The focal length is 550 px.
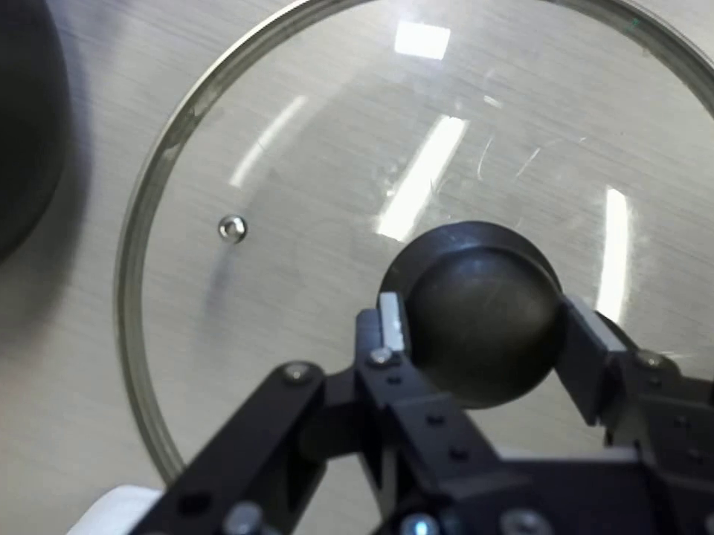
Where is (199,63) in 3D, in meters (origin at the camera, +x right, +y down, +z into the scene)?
(-0.084, -0.110, 0.297)

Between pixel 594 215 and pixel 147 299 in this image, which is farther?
pixel 147 299

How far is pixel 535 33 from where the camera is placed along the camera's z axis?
0.918ft

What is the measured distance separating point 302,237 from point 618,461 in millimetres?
232

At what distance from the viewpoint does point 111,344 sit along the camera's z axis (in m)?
0.333

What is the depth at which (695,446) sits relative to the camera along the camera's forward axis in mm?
89

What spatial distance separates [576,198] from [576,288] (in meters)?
0.051

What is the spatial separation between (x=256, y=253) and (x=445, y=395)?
225 mm

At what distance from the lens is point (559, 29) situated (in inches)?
10.96

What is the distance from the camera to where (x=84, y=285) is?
12.91 inches

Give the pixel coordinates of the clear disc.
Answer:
(302, 261)

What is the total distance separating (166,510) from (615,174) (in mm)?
279

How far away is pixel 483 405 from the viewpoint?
0.155m

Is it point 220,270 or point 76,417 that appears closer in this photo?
point 220,270

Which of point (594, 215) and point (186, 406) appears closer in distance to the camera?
point (594, 215)

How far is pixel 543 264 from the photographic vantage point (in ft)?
0.531

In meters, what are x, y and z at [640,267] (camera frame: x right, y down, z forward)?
(0.157, 0.000, 0.298)

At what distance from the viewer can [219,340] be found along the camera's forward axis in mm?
326
